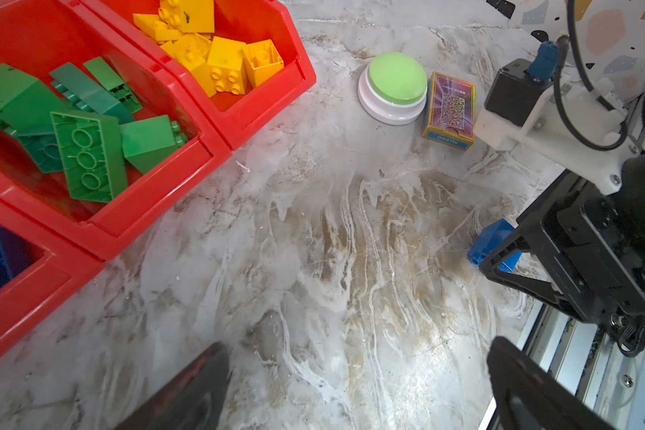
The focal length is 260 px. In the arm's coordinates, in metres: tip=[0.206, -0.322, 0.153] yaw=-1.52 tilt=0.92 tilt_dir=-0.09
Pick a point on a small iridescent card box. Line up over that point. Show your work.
Small iridescent card box: at (450, 111)
Going straight down, the gripper lands at: (324, 349)
Offset right in the picture ~ 0.140 m
Offset up in the picture ~ 0.238 m
Picture right, in the arm's axes = (cos(yaw), sin(yaw)) = (cos(-1.52), sin(-1.52)) = (0.051, -0.999)
Picture up, in the arm's axes = (-sin(yaw), cos(yaw)) = (0.999, 0.051)
Move = offset right * picture right + offset up * picture up = 0.140 * (0.051, -0.999) + 0.238 * (0.999, 0.051) = (0.245, -0.128) m
New position = tip + move = (0.206, -0.322) + (0.245, -0.128) = (0.451, -0.450) m
Length of the move = sqrt(0.245**2 + (-0.128)**2) = 0.276 m
Lined up already (within 0.02 m)? 0.276 >= 0.02, so no
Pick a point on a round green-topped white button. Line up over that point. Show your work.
Round green-topped white button: at (398, 78)
Going straight down, the gripper lands at: (324, 349)
Offset right in the picture ~ 0.070 m
Offset up in the picture ~ 0.261 m
Picture right, in the arm's axes = (cos(yaw), sin(yaw)) = (cos(-1.52), sin(-1.52)) = (0.051, -0.999)
Picture up, in the arm's axes = (-sin(yaw), cos(yaw)) = (0.999, 0.051)
Move = offset right * picture right + offset up * picture up = 0.070 * (0.051, -0.999) + 0.261 * (0.999, 0.051) = (0.264, -0.057) m
New position = tip + move = (0.206, -0.322) + (0.264, -0.057) = (0.470, -0.379) m
Length of the move = sqrt(0.264**2 + (-0.057)**2) = 0.270 m
Lined up already (within 0.02 m)? 0.270 >= 0.02, so no
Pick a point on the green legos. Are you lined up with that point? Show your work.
Green legos: at (86, 154)
Going straight down, the gripper lands at: (324, 349)
Offset right in the picture ~ -0.194 m
Offset up in the picture ~ 0.131 m
Picture right, in the arm's axes = (cos(yaw), sin(yaw)) = (cos(-1.52), sin(-1.52)) = (0.051, -0.999)
Picture up, in the arm's axes = (-sin(yaw), cos(yaw)) = (0.999, 0.051)
Move = offset right * picture right + offset up * picture up = -0.194 * (0.051, -0.999) + 0.131 * (0.999, 0.051) = (0.121, 0.200) m
New position = tip + move = (0.206, -0.322) + (0.121, 0.200) = (0.327, -0.122) m
Length of the move = sqrt(0.121**2 + 0.200**2) = 0.234 m
Lined up (within 0.02 m)? 0.234 >= 0.02, so no
